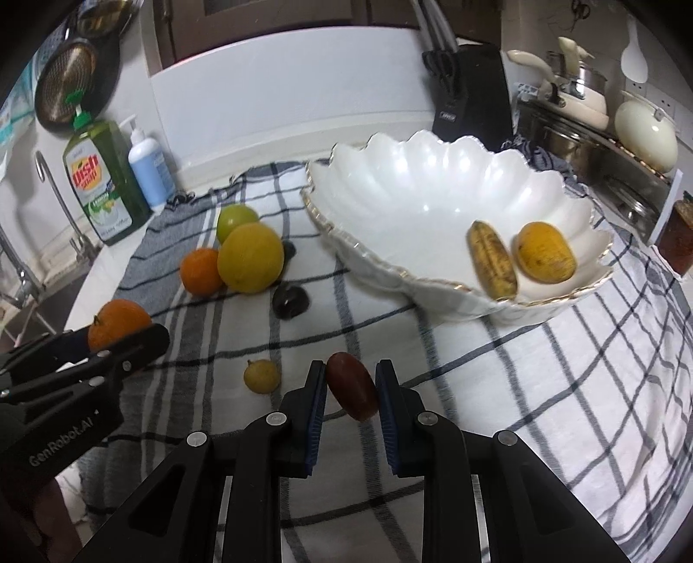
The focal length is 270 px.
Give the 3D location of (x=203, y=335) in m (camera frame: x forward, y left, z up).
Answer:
(0.195, 0.120, -0.031)

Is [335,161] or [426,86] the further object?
[426,86]

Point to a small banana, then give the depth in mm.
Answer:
(493, 259), 180 mm

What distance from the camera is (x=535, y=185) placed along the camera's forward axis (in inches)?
9.38

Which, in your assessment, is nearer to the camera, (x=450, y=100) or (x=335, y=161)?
(x=335, y=161)

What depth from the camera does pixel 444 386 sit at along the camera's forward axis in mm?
156

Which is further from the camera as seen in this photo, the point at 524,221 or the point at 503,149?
the point at 503,149

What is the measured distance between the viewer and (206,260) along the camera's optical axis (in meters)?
0.206

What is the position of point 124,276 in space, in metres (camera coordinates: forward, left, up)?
(0.250, 0.286, 0.027)

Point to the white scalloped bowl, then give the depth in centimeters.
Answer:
(416, 204), 28.3 centimeters

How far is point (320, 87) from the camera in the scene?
36.2 centimetres

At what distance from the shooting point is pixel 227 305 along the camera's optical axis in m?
0.214

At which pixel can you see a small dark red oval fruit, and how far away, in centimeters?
[352, 386], 11.1 centimeters

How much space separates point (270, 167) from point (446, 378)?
0.391 m

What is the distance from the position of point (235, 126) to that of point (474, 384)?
0.509 m

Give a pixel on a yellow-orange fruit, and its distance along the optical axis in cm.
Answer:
(546, 252), 16.8 cm

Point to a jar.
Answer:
(680, 236)

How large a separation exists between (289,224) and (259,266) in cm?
10.7

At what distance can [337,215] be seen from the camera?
22.7cm

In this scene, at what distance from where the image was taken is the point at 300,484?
0.123 meters

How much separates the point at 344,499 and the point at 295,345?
0.357 feet

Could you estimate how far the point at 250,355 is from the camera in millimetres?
181
